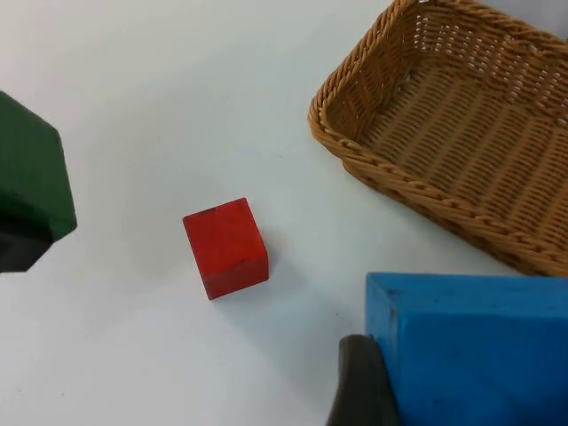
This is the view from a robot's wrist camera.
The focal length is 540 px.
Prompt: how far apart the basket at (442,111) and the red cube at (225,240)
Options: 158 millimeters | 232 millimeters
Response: 232 millimeters

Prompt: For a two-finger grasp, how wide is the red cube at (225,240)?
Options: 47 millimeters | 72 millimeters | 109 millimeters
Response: 47 millimeters

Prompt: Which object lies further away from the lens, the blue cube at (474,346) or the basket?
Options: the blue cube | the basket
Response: the basket

